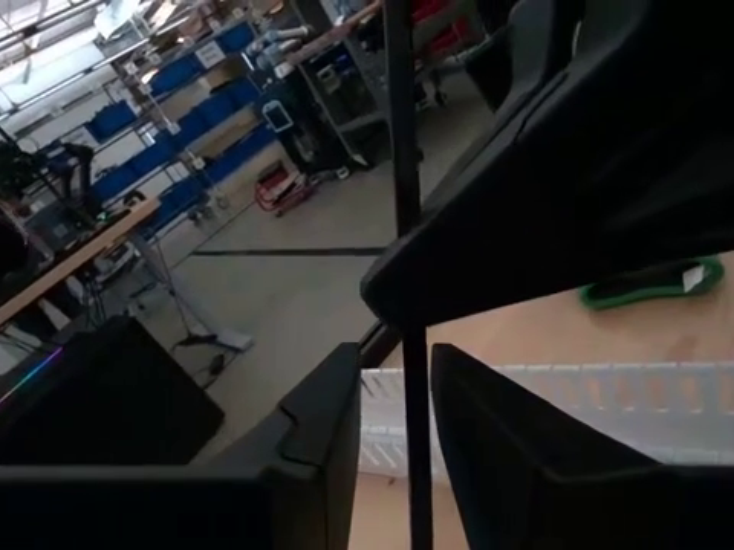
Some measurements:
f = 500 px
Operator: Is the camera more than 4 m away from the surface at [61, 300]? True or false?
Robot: false
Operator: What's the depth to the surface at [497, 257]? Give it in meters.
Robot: 0.08 m
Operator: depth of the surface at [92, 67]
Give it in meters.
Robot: 4.22 m
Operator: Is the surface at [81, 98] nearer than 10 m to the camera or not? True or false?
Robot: true
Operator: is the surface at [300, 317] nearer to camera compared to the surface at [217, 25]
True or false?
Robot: true
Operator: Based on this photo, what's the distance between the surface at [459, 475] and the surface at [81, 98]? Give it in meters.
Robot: 5.03 m
